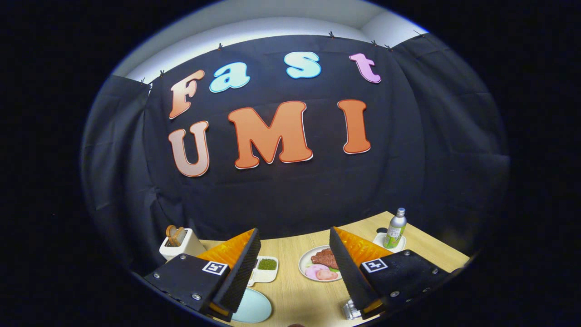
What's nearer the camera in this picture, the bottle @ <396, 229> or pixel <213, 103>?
the bottle @ <396, 229>
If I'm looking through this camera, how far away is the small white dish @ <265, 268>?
0.401m
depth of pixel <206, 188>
0.670m
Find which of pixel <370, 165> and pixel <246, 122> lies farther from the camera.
pixel <370, 165>
